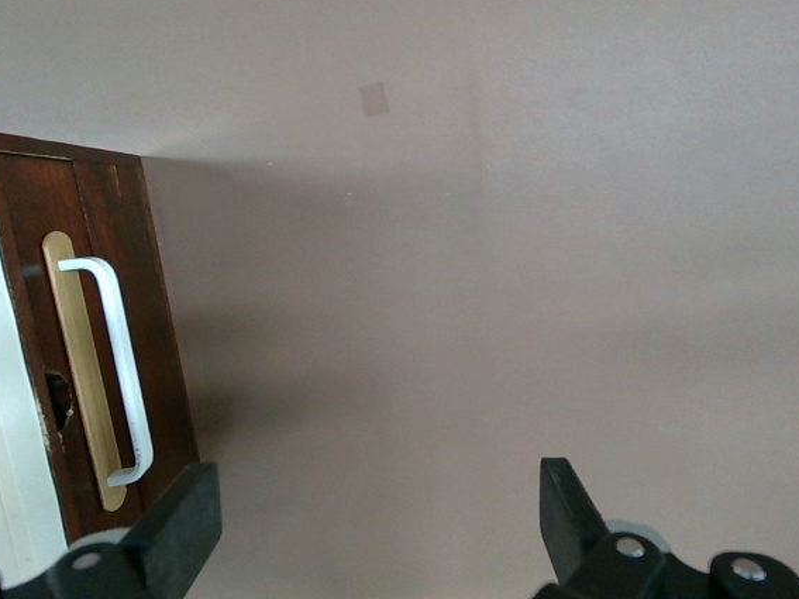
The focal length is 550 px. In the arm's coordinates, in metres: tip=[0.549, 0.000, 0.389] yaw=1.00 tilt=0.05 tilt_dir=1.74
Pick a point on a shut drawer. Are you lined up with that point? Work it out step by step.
Shut drawer: at (97, 346)
Spot straight below the gripper: (389, 268)
Offset right in the image ≈ -0.211 m
Offset up in the image ≈ -0.033 m
Image right, in the arm's axes = (cos(yaw), sin(yaw)) = (cos(1.00), sin(1.00)) = (0.540, 0.841)
Image up, in the arm's axes = (-sin(yaw), cos(yaw)) = (-0.841, 0.540)
Move = offset right × image right + offset up × image up = -0.211 × (0.540, 0.841) + (-0.033) × (-0.841, 0.540) = (-0.086, -0.195) m
Goal = tip + move = (0.549, 0.000) + (-0.086, -0.195) = (0.463, -0.195) m
Length of the move = √((-0.086)² + (-0.195)²) = 0.213 m
Lined up (within 0.02 m)? 0.213 ≥ 0.02, so no
